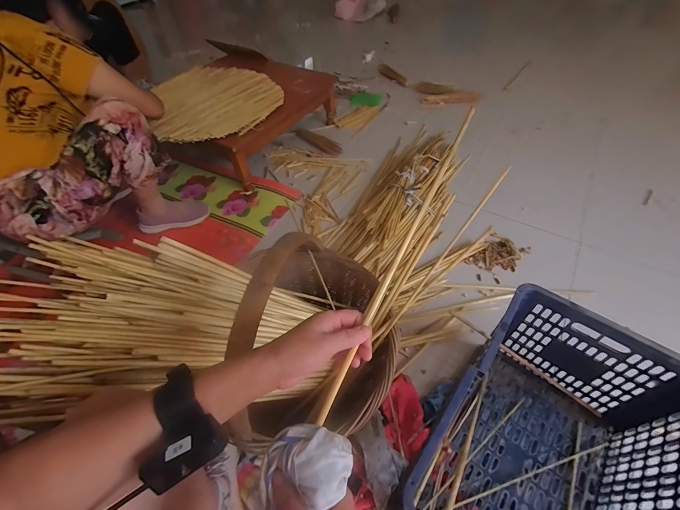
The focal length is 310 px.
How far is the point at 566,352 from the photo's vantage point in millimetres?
680

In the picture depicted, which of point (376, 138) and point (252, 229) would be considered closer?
point (252, 229)

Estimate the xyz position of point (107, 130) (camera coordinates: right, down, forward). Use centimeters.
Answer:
(-60.9, -32.5, 81.4)

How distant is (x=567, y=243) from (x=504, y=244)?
0.239 m

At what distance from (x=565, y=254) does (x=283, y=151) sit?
124.9 cm

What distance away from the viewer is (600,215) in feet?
3.911

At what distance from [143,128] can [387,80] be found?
1.554 meters

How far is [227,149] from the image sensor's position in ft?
4.112

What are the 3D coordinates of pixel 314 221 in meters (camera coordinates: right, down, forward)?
(-0.097, -0.127, 1.185)

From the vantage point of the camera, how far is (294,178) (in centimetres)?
139.3

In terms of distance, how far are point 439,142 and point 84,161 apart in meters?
1.354

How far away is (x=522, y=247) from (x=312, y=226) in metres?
0.747

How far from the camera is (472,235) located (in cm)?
115.4

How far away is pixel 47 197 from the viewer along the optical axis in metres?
0.818

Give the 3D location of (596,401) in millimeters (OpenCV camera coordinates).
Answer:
(584, 333, 708)

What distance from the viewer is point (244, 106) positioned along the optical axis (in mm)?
1239

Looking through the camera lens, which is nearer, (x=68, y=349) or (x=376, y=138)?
(x=68, y=349)

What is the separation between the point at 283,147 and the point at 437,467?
1421 millimetres

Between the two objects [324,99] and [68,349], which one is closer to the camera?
[68,349]

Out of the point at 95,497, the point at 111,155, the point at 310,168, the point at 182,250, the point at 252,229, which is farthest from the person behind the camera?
the point at 310,168

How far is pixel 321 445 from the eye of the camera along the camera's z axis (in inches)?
12.07

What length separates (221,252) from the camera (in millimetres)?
1131

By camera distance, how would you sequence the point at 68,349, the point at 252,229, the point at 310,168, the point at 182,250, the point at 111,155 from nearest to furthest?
the point at 68,349 → the point at 182,250 → the point at 111,155 → the point at 252,229 → the point at 310,168
